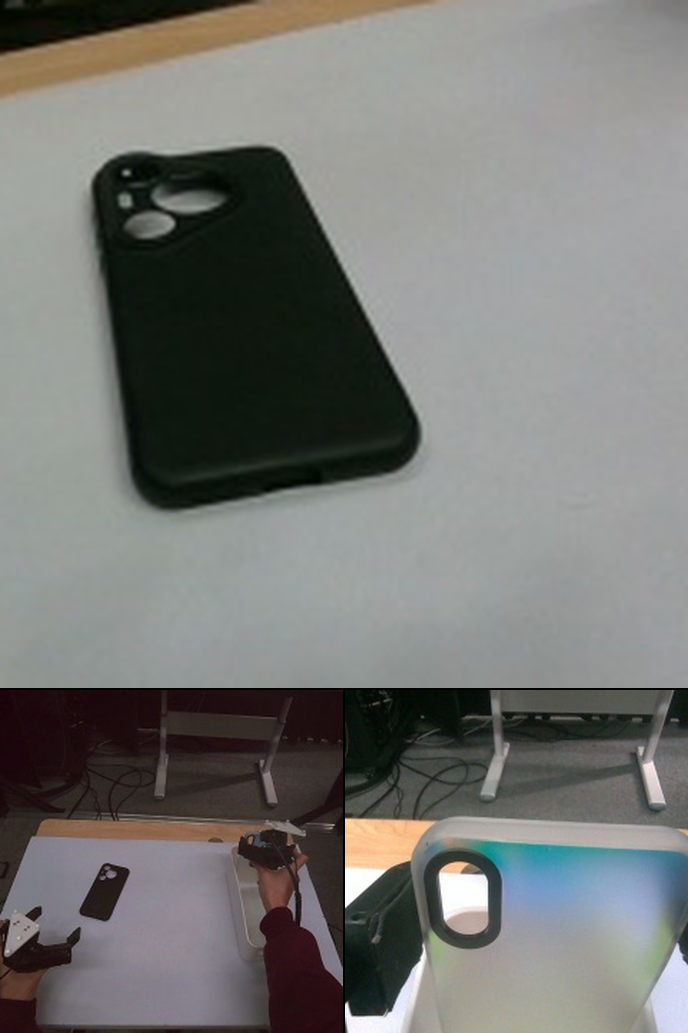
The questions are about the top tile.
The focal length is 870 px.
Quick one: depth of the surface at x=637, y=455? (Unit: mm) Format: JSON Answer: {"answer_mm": 247}
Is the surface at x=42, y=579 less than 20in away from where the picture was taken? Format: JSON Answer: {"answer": true}
